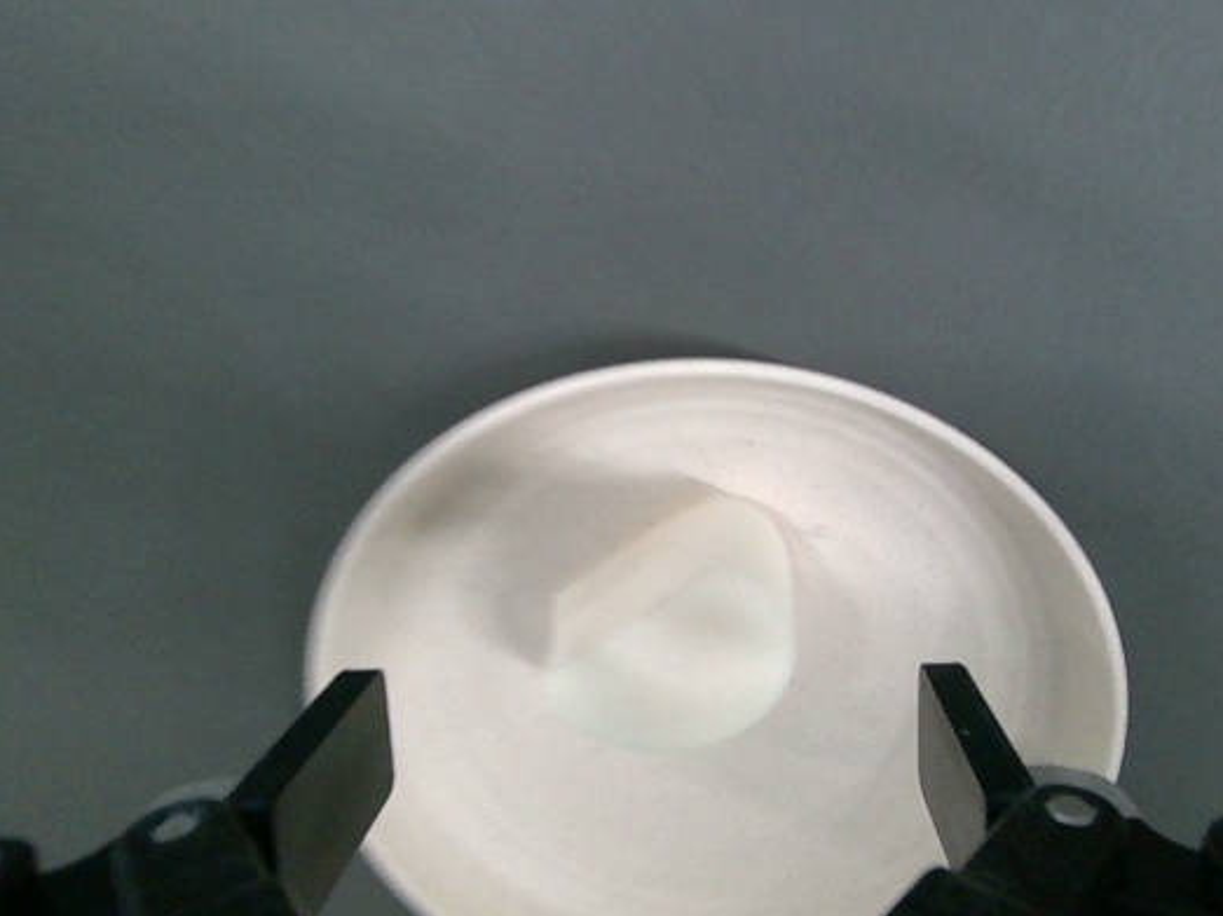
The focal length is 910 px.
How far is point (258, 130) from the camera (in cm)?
20.9
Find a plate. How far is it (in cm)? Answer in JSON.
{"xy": [533, 818], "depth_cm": 25.5}
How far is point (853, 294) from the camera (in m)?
0.214
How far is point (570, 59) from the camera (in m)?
0.201
